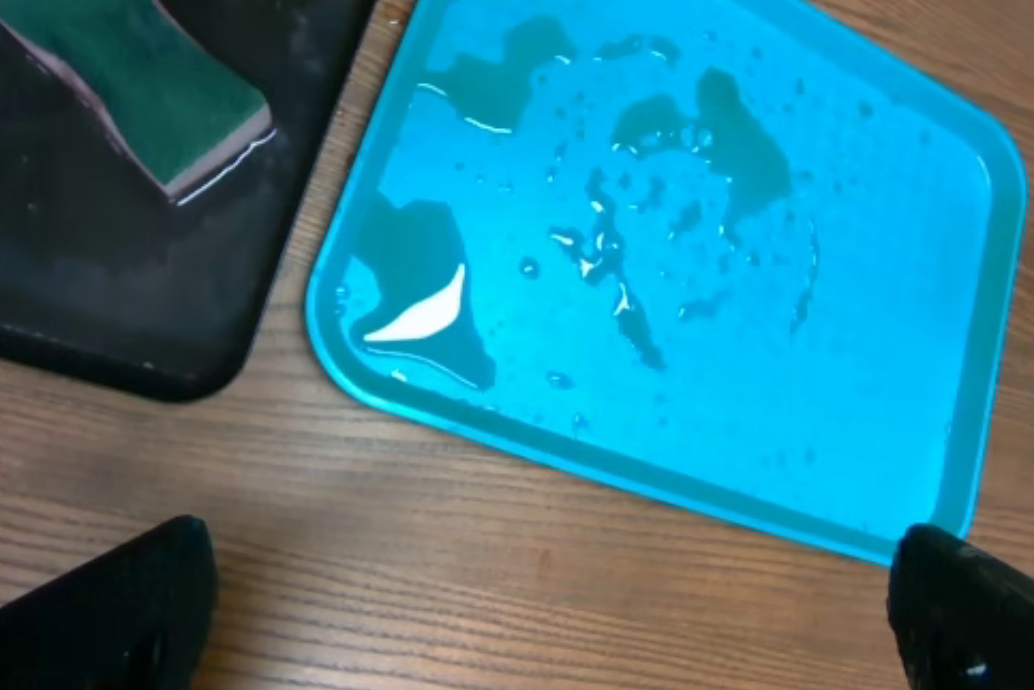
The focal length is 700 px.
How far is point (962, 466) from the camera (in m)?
0.435
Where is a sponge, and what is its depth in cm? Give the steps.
Position in the image: (75, 7)
Opposite edges: (88, 102), (175, 19)
Apparent size = √((175 - 88)² + (102 - 19)²) = 120 px
Real size ≈ 4.8 cm
Depth = focal length × real size / apparent size = 700 × 4.8 / 120 = 28.0 cm
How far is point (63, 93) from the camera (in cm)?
28.5
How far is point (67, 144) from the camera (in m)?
0.285
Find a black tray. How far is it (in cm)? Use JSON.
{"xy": [39, 264], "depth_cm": 27.7}
